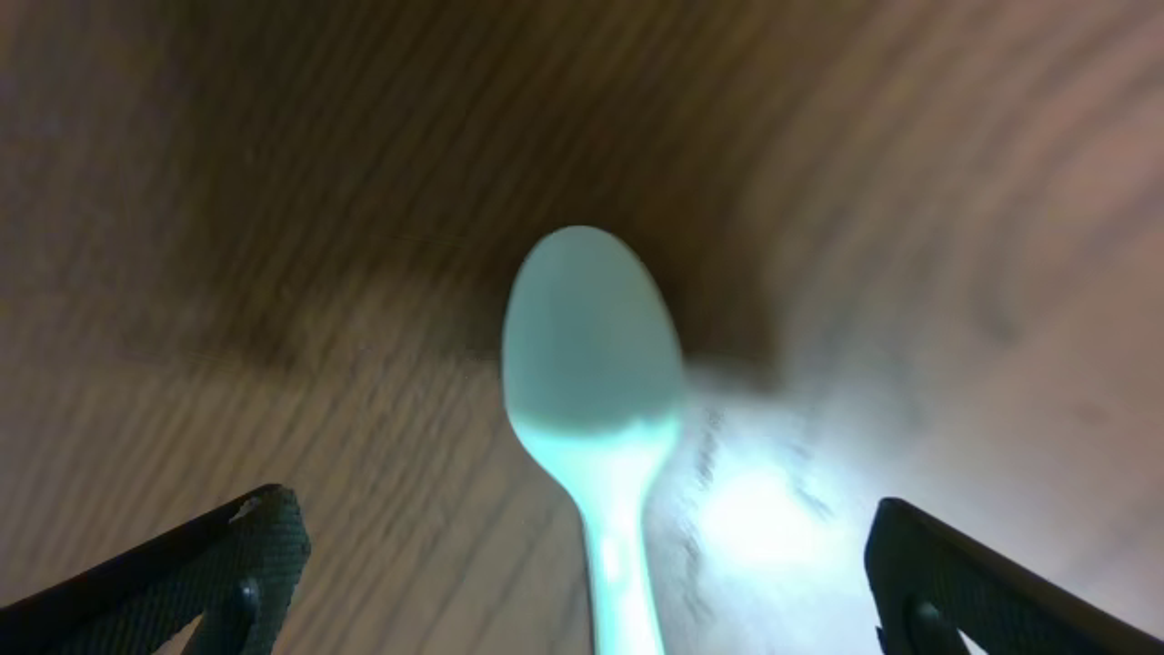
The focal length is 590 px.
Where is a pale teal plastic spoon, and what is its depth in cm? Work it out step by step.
Location: (592, 362)
Edges: (521, 441), (675, 441)
Apparent size = 675 − 521 = 154 px
True size ≈ 3.0 cm
Depth = focal length × true size ÷ apparent size = 590 × 3.0 ÷ 154 = 11.5 cm
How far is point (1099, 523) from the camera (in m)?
0.124
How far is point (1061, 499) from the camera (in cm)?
12.2
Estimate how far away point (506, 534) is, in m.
0.128
